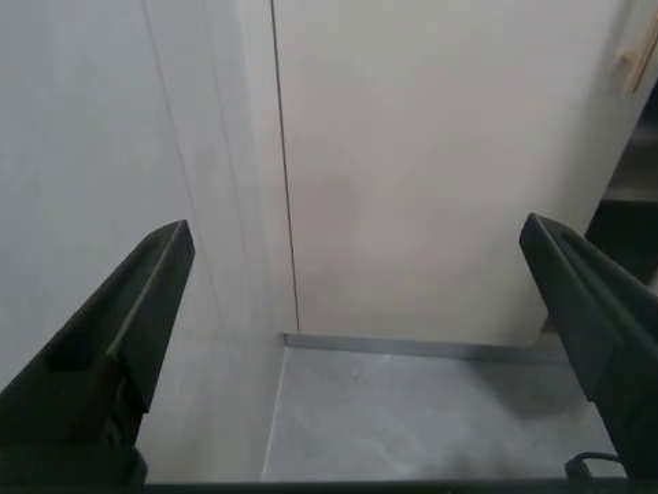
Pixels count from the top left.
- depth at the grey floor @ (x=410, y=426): 77 centimetres
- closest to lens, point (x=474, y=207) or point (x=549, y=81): point (x=549, y=81)
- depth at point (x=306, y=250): 64 centimetres
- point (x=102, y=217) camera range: 21 centimetres
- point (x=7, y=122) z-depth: 16 centimetres
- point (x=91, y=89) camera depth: 20 centimetres
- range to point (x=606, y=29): 44 centimetres
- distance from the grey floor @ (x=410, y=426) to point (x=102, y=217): 69 centimetres
